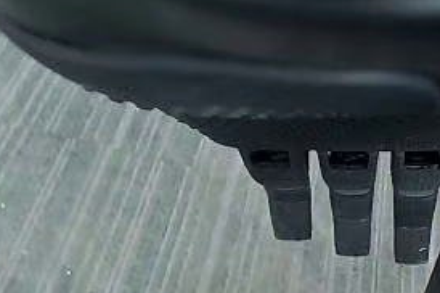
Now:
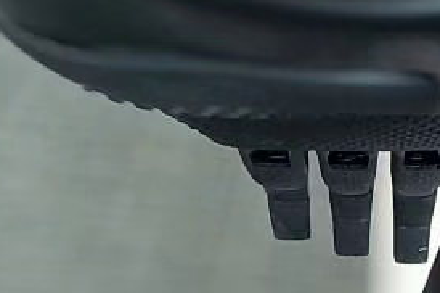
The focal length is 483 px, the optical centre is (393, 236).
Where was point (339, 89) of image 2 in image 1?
on the gripper
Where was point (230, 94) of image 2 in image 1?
on the gripper
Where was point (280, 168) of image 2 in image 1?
on the gripper
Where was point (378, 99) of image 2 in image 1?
on the gripper
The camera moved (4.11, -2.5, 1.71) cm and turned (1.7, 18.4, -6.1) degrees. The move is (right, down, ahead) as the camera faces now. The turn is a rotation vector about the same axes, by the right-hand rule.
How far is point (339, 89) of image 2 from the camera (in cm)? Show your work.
Same point in image 1: it moves with the camera, so can't triangulate
Estimated depth: about 6.1 cm
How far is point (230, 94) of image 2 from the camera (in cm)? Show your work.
Same point in image 1: it moves with the camera, so can't triangulate
Estimated depth: about 6.5 cm
